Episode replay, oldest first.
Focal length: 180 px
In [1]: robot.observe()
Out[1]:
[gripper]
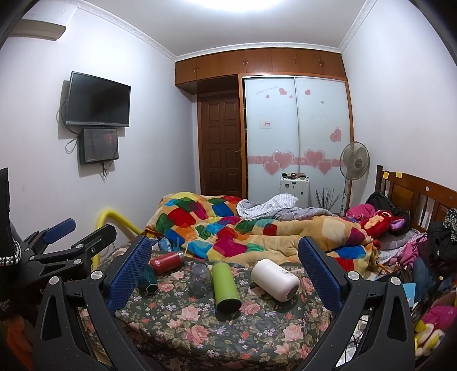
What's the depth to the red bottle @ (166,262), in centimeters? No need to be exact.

56 cm

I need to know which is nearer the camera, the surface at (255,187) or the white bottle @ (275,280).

the white bottle @ (275,280)

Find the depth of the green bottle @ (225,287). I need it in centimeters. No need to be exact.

42 cm

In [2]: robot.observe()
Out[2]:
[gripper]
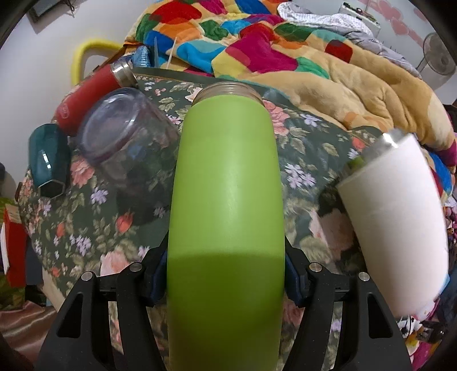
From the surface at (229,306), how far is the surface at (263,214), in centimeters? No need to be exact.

4 cm

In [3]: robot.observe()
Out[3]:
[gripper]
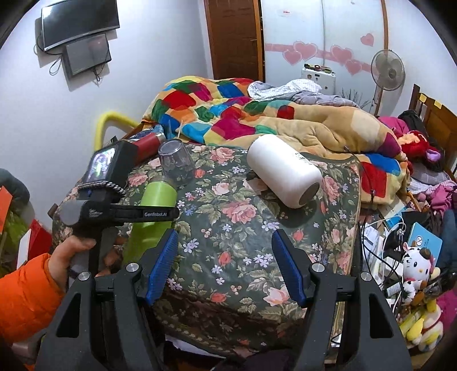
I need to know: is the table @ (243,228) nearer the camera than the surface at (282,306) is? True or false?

false

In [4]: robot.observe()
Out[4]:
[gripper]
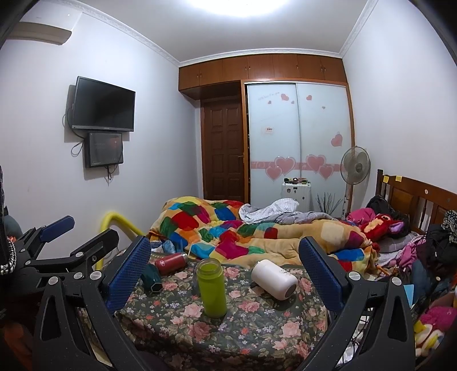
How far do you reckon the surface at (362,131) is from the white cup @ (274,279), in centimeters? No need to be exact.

216 cm

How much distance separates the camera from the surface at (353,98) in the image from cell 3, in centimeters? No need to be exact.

143 cm

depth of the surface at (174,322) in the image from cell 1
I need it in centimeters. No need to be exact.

35 cm

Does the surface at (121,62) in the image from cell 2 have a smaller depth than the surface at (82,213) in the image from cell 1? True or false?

true

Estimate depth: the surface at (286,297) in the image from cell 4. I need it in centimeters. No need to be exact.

41 cm

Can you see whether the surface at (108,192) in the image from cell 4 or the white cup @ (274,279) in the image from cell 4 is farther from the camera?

the surface at (108,192) in the image from cell 4

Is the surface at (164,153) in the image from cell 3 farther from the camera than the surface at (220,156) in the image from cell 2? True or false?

true

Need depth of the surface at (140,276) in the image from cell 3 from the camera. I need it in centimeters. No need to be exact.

7 cm

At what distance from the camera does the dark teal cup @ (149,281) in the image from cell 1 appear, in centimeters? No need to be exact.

45 cm

